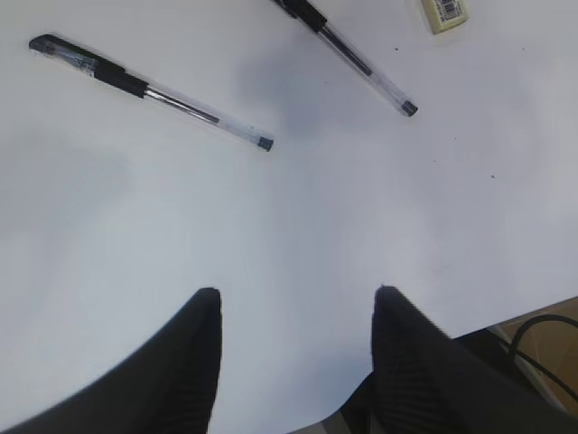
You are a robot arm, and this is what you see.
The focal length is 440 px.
Determine, in the wrist camera frame, whether the TCP must shift up or down to point straight at the pen at pixel (51, 45). Tell me briefly. Answer: Move up in the image.
Q: lateral offset of the pen at pixel (51, 45) from the end effector's fingertips. Tell me briefly. Answer: Looks like 0.141 m to the left.
After a 0.4 m push forward along its pointing axis, is the end effector still shy of the pen at pixel (51, 45)? Answer: Nope
